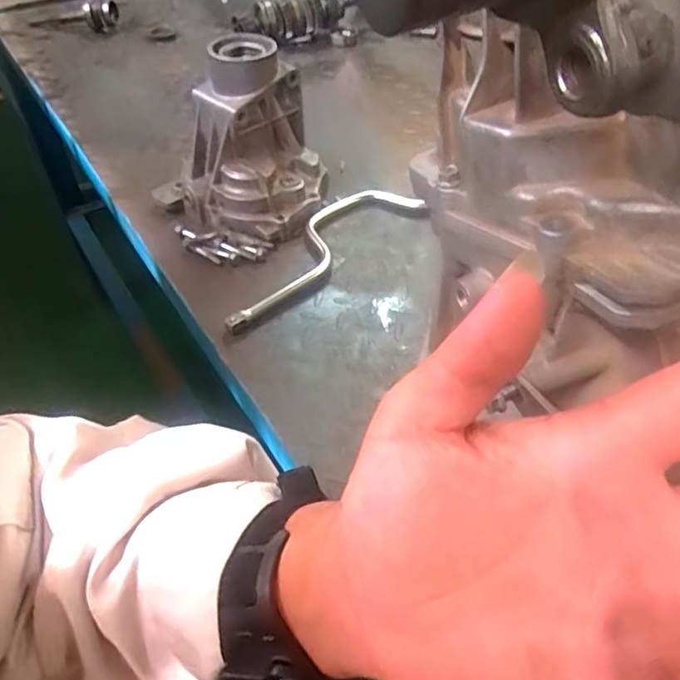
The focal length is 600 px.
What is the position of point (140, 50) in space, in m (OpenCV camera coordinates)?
(-0.323, -0.468, 0.938)

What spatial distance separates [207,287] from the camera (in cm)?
60.2

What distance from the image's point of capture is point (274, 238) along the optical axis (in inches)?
24.85

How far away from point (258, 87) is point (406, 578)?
1.760 ft

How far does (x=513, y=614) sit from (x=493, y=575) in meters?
0.012

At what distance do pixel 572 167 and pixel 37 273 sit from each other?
5.006ft

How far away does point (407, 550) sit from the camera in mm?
180

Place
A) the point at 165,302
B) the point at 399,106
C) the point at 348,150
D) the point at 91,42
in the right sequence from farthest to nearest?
the point at 165,302, the point at 91,42, the point at 399,106, the point at 348,150

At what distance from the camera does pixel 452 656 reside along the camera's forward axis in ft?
0.588

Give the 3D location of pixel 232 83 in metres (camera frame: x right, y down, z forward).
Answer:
(-0.110, -0.262, 0.597)

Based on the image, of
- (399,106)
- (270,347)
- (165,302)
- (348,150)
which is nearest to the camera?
(270,347)

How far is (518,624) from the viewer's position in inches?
6.89

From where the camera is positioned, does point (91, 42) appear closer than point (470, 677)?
No

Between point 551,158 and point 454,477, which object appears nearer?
point 454,477

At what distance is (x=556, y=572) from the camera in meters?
0.172

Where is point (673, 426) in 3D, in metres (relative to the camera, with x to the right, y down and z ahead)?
(0.087, 0.022, 0.159)

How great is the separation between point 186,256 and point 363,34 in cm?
54.6

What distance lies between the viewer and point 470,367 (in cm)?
16.9

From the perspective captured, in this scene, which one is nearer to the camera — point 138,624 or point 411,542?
point 411,542

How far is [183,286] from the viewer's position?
0.615 metres

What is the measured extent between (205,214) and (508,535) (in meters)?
0.543

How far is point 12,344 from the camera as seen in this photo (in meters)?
1.599

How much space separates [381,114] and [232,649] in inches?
28.84
